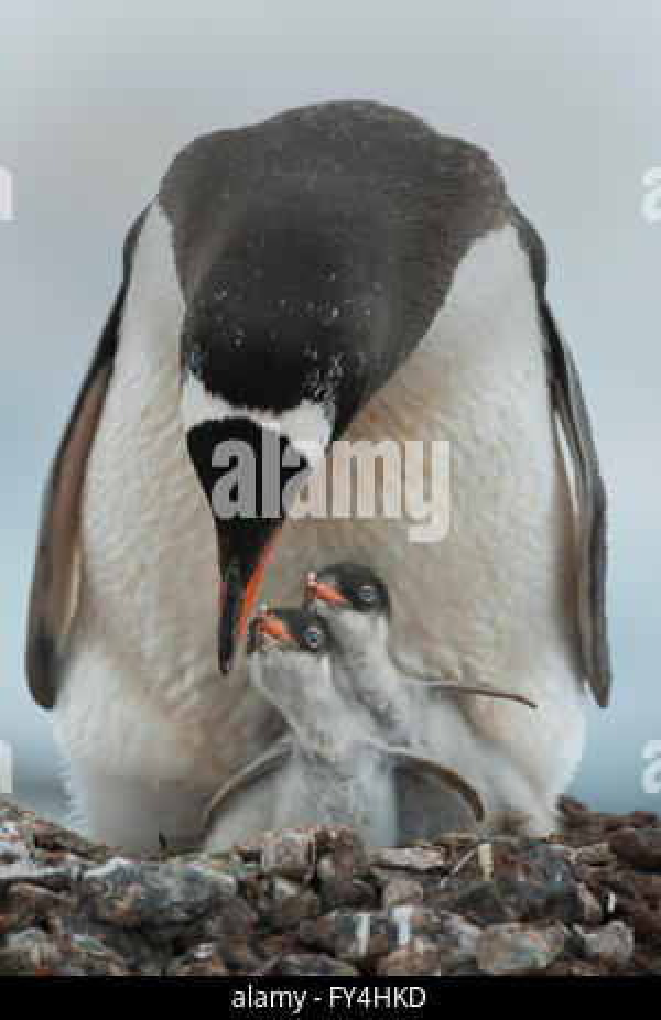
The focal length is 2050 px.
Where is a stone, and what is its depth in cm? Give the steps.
Location: (153, 893)
Endpoints: (82, 893), (234, 893)
Size in pixels = 234 - 82 = 152 px
Real size ~ 6.0 cm
Depth = focal length * real size / size in pixels = 2050 * 6.0 / 152 = 80.9 cm
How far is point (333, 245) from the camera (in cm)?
91.9
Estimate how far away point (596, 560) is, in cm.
110.3
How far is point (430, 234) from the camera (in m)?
0.999
